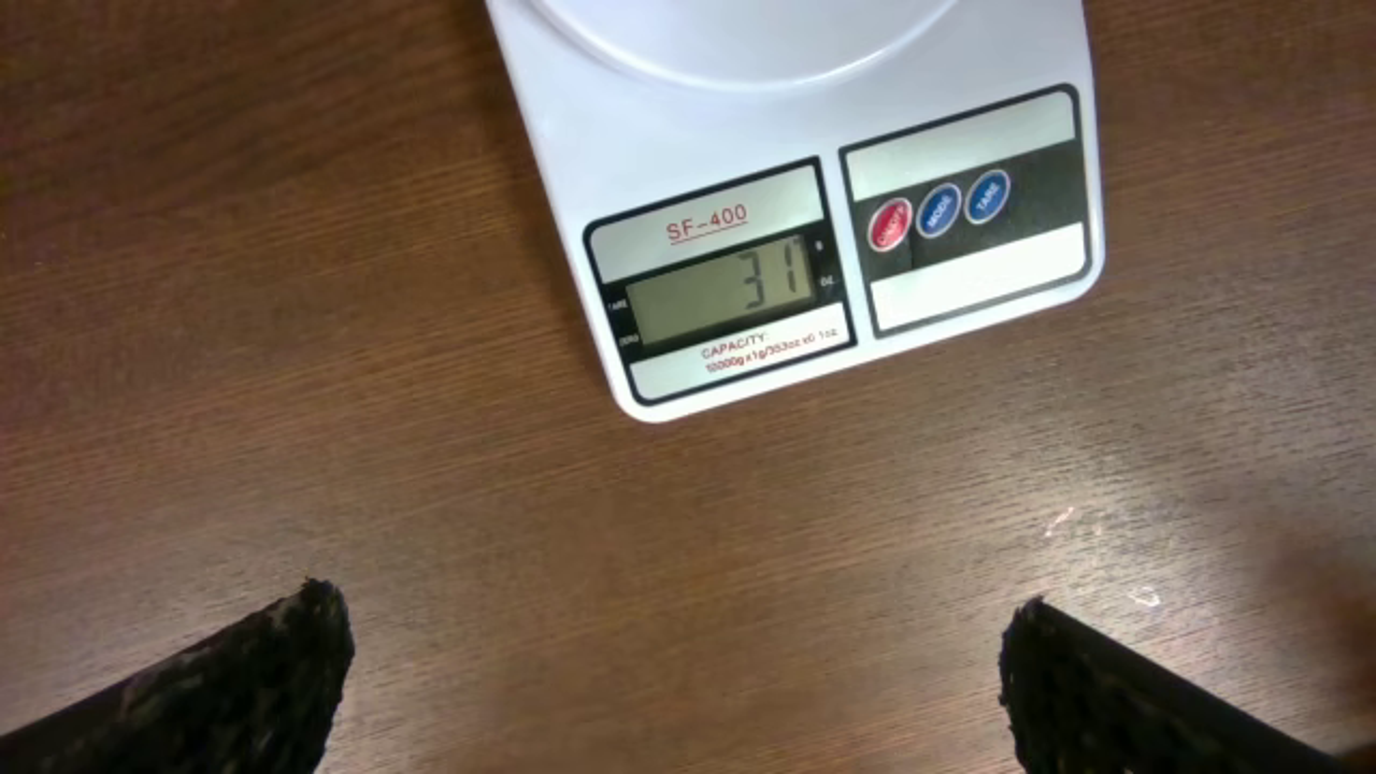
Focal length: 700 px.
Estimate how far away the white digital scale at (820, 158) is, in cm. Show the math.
Actual span ≈ 15.7 cm
Opposite edges: (553, 210), (1101, 210)
Span in pixels = 1101 − 553 = 548 px
Distance from the camera = focal length × actual span / span in pixels = 700 × 15.7 / 548 = 20.1 cm
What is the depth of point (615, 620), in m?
0.238
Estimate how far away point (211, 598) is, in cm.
22.9
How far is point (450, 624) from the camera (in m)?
0.235
